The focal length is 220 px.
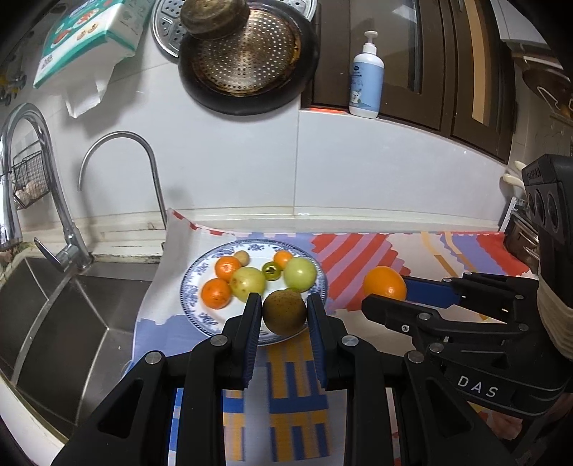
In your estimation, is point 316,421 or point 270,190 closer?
point 316,421

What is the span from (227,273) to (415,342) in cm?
26.5

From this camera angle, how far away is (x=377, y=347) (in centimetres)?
23.9

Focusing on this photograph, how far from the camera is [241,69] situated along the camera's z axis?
0.793 feet

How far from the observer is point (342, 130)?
34.3 centimetres

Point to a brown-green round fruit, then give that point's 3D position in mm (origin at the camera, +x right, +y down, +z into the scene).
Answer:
(284, 311), at (0, 37, 117)

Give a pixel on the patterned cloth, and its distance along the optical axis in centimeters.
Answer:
(358,251), 41.1 centimeters

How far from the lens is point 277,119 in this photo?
0.33 meters

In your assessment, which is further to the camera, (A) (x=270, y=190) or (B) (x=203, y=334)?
(A) (x=270, y=190)

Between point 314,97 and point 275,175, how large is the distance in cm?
18.3

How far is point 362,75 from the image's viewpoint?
0.951 feet

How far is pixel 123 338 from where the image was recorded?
248 mm

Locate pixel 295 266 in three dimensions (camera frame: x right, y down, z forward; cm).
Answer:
(1.6, 3.2, 29.9)

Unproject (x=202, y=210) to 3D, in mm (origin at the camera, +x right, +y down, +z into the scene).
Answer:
(-162, -65, 414)

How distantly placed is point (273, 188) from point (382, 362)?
0.37 metres

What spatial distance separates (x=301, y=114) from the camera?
32.6cm

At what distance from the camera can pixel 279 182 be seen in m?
0.40

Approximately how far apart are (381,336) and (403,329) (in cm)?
17.4
